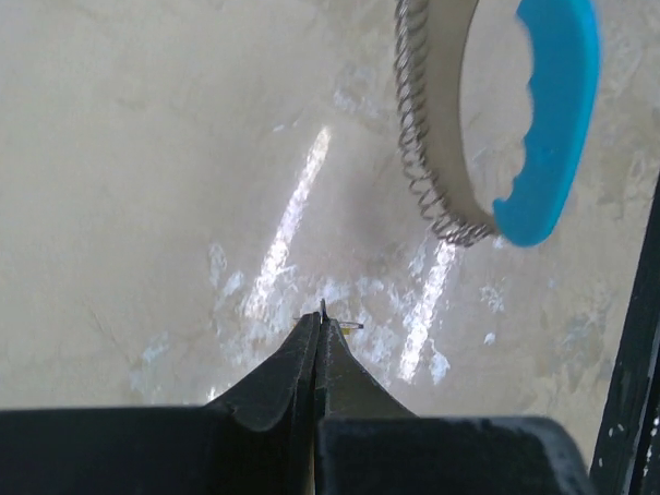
Input: Say the depth of the glossy beige marble tabletop @ 152,155. [cm]
Output: 33.3
Input: Kindly provide the distance between the surface at 25,212 and the glossy beige marble tabletop @ 152,155. [cm]
Output: 9.9
Input: Ranking the surface at 25,212 and the surface at 612,136 by distance from the camera, which comes out farther?
Output: surface at 612,136
